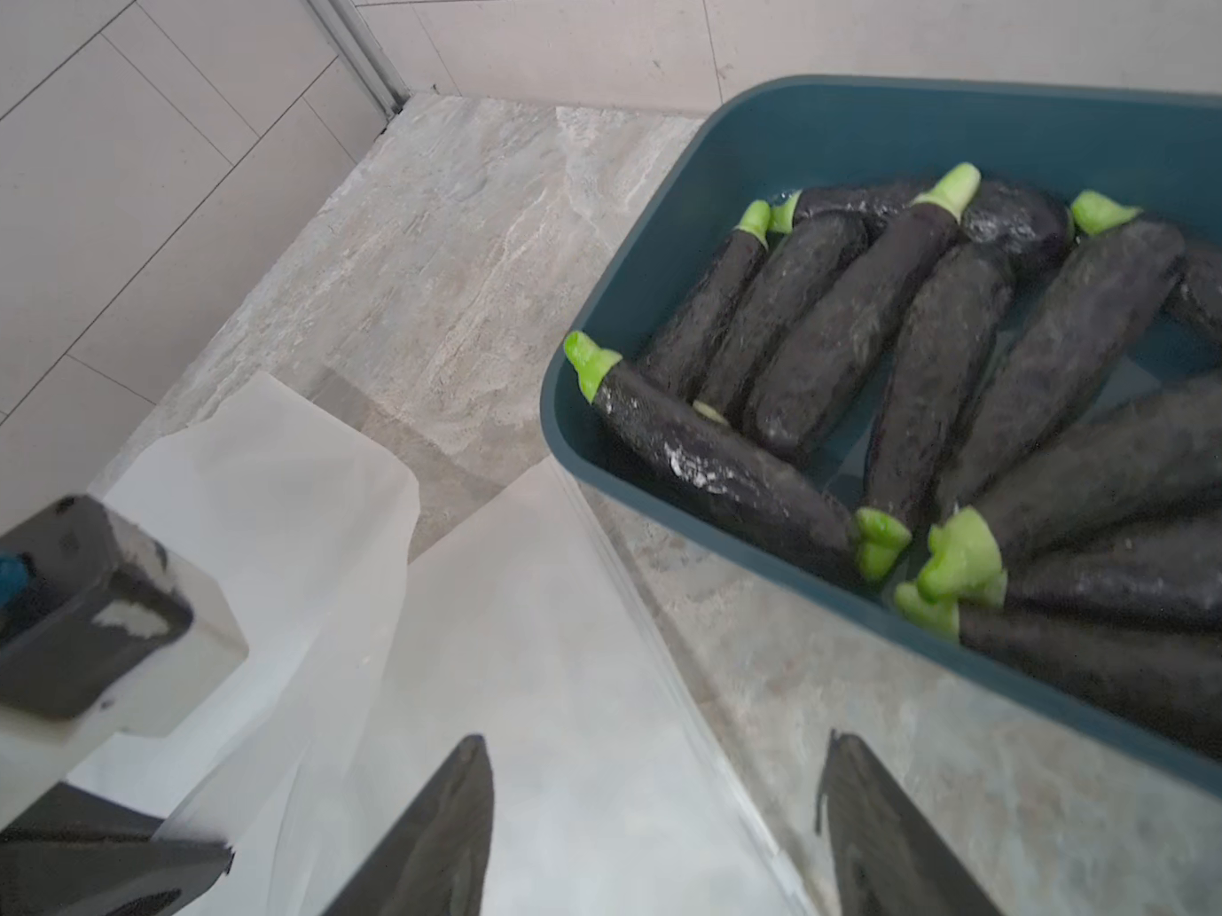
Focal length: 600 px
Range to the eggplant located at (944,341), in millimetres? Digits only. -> 266
